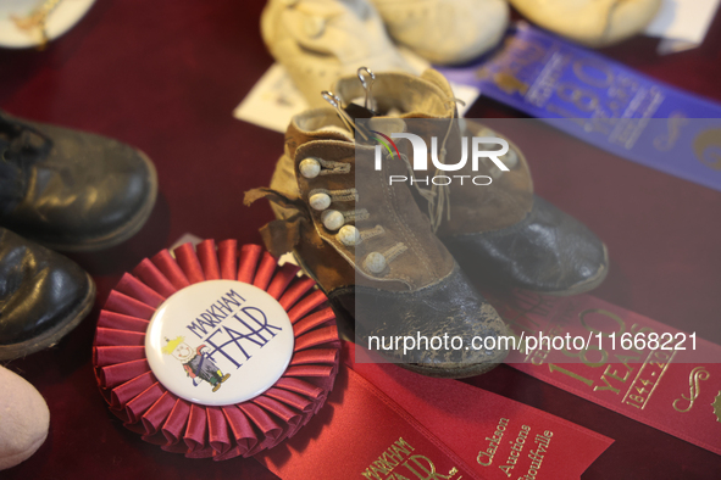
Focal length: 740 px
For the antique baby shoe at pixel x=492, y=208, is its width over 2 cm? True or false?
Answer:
True
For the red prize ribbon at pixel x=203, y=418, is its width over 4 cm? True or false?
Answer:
True
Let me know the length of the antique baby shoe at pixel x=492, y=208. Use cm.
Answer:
About 12.4 cm.
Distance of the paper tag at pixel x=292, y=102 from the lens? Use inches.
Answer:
14.8 in.
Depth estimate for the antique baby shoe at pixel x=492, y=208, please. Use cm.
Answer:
I'd say 29.2 cm.
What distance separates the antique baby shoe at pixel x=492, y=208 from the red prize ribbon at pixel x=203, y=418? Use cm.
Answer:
The distance is about 13.5 cm.
